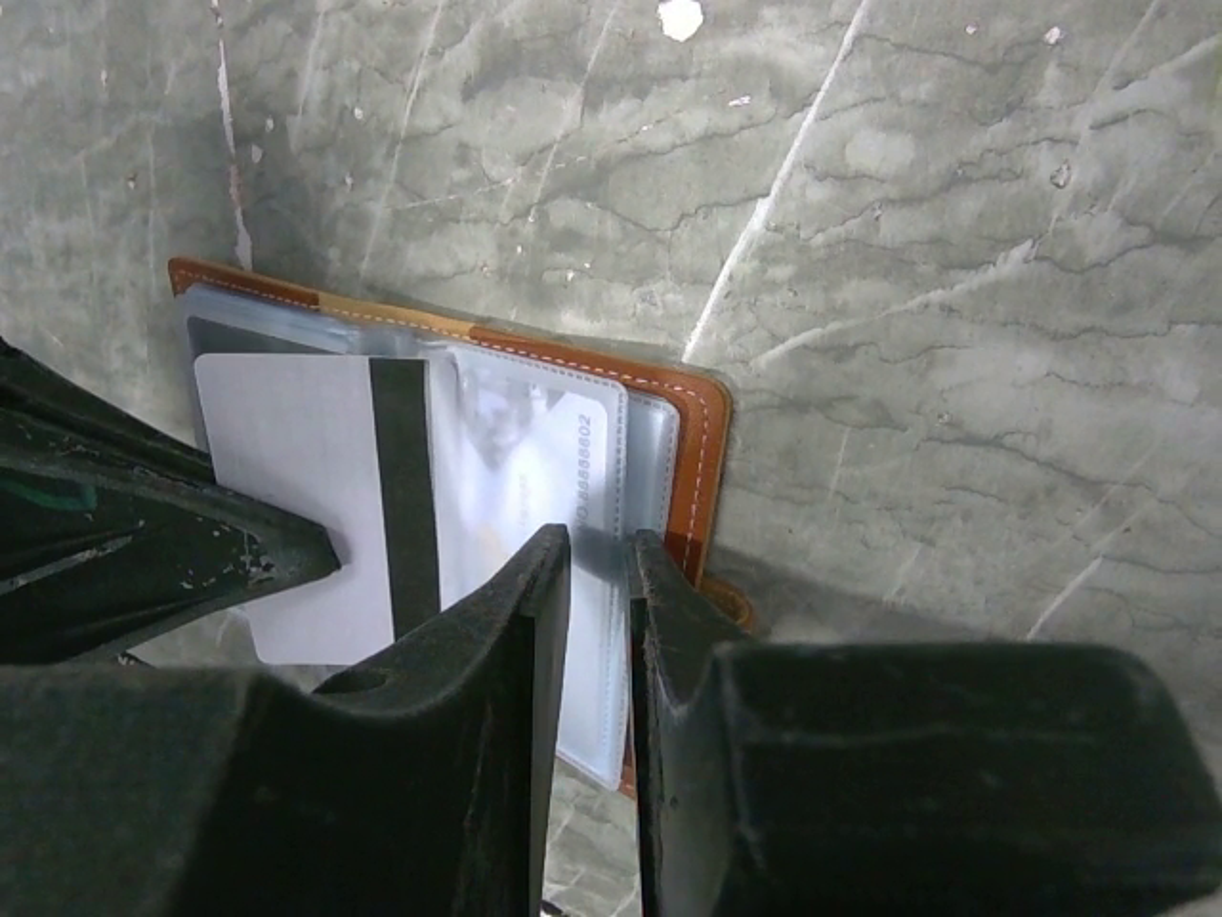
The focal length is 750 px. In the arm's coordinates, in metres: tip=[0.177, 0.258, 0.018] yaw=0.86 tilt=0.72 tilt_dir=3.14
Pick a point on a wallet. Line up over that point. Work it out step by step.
Wallet: pixel (638, 428)
Spot straight below the gripper: (612, 535)
Offset right in the image ~ 0.005 m
Offset up in the image ~ 0.022 m
Image right, in the arm's axes = (cos(yaw), sin(yaw)) = (cos(0.86), sin(0.86)) = (0.652, 0.758)
Image up, in the arm's axes = (-sin(yaw), cos(yaw)) = (-0.758, 0.652)
Move = offset right * image right + offset up * image up = 0.005 * (0.652, 0.758) + 0.022 * (-0.758, 0.652) = (-0.013, 0.018) m
New position = tip + move = (0.177, 0.258) + (-0.013, 0.018) = (0.164, 0.276) m
Length of the move = sqrt((-0.013)**2 + 0.018**2) = 0.022 m
Already lined up (within 0.02 m)? 0.022 >= 0.02, so no
